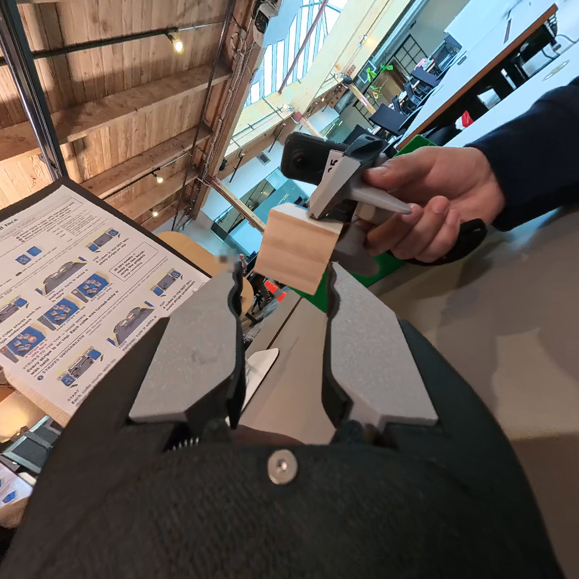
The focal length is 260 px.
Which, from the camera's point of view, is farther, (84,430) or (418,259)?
(418,259)

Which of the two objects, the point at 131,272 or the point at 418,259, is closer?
the point at 418,259

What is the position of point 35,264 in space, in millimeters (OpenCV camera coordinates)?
(-431, -42, 432)

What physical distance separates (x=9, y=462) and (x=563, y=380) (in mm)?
3204

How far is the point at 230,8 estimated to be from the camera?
2.967 m

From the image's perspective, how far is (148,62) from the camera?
315.7cm

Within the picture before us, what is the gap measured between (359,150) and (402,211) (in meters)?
0.058

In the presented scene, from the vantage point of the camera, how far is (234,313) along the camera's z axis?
9.6 cm

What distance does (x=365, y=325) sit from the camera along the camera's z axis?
9.0cm

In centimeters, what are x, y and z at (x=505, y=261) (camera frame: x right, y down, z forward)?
(19.6, -2.5, 23.7)

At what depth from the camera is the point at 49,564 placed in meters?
0.039

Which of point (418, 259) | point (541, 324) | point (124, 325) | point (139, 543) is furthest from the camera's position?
point (124, 325)

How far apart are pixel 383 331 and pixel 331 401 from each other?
0.030 meters

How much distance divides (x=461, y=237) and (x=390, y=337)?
0.561ft

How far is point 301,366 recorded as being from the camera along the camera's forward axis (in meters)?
0.400

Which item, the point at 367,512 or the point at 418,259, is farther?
the point at 418,259

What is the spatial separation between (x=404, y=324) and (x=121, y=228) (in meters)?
0.558

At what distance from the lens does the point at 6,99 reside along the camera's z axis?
2264 mm

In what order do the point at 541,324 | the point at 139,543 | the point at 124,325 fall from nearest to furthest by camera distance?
the point at 139,543 < the point at 541,324 < the point at 124,325

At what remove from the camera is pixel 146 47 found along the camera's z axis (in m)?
2.982

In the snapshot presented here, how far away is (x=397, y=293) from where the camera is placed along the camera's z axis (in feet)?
1.107

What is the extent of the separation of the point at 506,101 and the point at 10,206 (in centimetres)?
99.2

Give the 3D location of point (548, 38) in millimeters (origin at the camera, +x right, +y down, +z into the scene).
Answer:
(1168, -1131, 1170)
